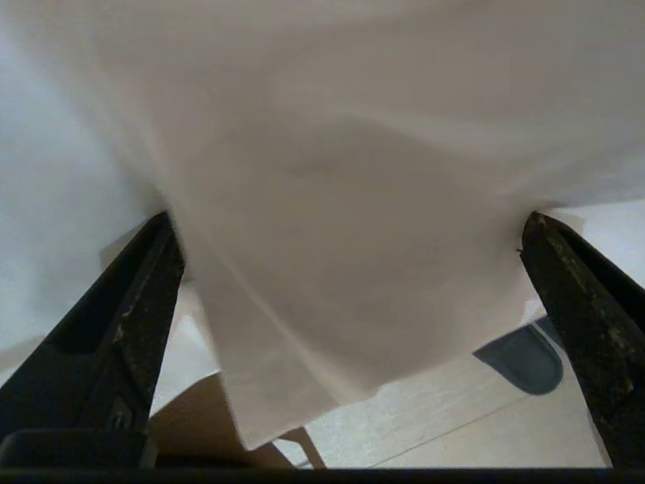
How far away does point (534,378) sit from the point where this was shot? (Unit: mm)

About 695 mm

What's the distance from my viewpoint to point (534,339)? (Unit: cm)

About 67.6 cm

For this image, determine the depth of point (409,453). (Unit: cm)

About 74.6 cm

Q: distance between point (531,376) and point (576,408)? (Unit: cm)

About 12.5 cm

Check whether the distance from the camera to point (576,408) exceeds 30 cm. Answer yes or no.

Yes

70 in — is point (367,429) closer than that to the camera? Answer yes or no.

Yes

